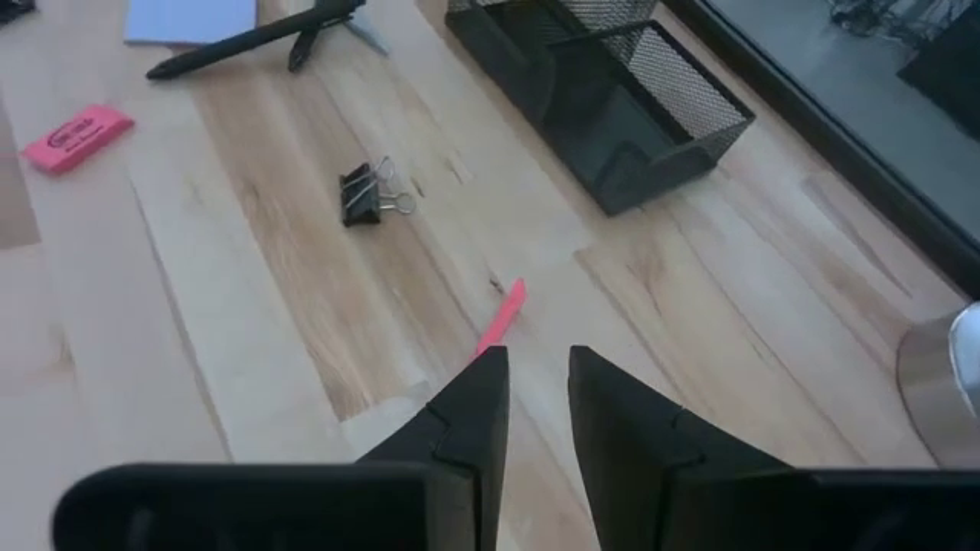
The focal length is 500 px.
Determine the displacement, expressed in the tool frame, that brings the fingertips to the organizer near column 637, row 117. right: 9.7 cm; up: 3.8 cm; forward: 29.0 cm
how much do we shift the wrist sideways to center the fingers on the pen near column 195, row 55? left: 19.1 cm
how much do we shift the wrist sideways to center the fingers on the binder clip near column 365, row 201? left: 8.0 cm
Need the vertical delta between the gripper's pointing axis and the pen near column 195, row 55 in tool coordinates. up: 7.7 cm
